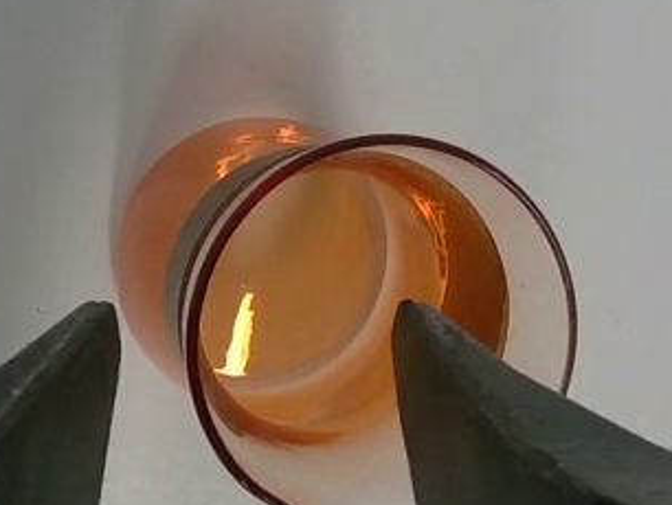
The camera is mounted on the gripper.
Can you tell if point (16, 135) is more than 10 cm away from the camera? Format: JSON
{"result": true}
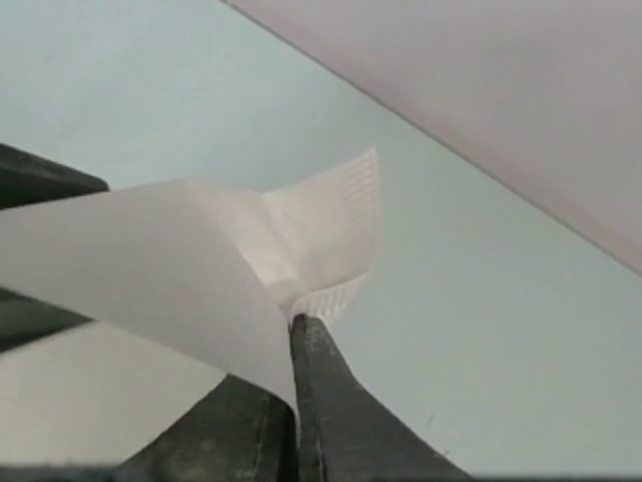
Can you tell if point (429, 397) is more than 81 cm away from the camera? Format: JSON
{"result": false}
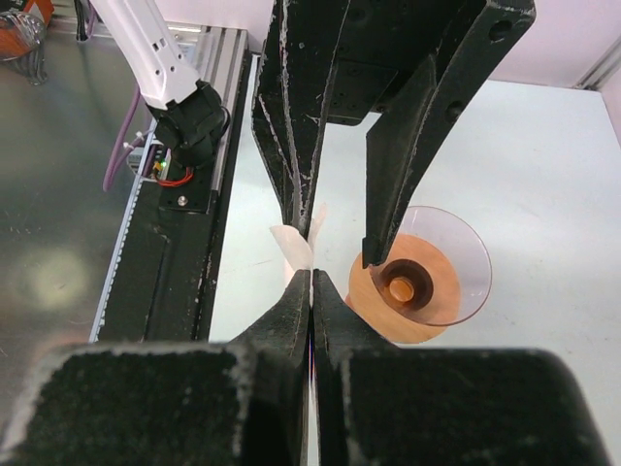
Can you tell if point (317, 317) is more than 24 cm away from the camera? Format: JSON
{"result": false}
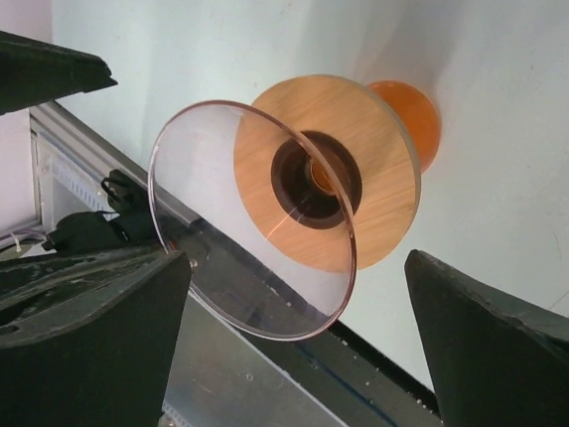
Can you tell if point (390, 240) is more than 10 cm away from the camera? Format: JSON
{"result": true}
